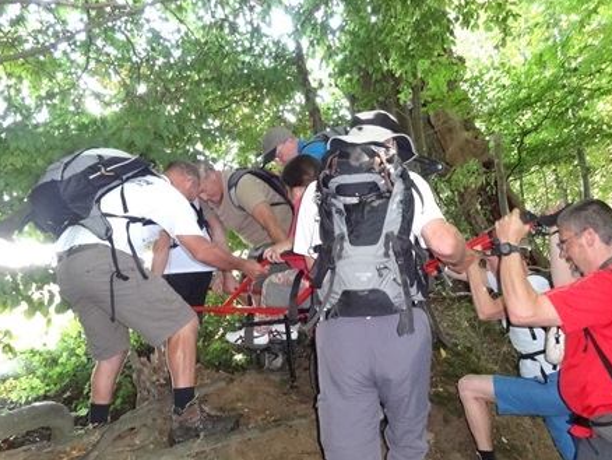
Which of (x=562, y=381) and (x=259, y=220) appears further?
(x=259, y=220)

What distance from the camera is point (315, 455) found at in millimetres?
3933

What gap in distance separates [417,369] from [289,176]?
76.0 inches

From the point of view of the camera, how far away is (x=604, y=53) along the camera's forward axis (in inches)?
271

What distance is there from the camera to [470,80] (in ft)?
25.3

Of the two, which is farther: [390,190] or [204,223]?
[204,223]

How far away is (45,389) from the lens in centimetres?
684

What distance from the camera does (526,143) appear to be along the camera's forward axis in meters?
8.00

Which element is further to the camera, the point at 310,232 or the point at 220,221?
the point at 220,221

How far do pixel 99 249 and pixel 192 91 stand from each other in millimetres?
2079

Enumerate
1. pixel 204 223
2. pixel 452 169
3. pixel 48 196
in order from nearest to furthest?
pixel 48 196, pixel 204 223, pixel 452 169

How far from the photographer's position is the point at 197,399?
155 inches

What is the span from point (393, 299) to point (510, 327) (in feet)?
5.52

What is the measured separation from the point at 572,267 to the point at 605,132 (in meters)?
5.63

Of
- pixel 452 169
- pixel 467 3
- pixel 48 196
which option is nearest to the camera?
pixel 48 196

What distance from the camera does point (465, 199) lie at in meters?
8.40

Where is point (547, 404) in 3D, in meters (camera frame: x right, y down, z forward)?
(1.78, 1.29, 3.72)

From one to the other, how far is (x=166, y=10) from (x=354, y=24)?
1956mm

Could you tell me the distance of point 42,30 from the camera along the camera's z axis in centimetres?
523

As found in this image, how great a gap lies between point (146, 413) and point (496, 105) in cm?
628

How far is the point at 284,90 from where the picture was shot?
6013mm

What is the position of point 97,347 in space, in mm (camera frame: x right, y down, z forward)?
(-1584, 894, 3867)

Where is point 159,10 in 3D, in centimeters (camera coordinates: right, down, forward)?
(-162, -242, 587)
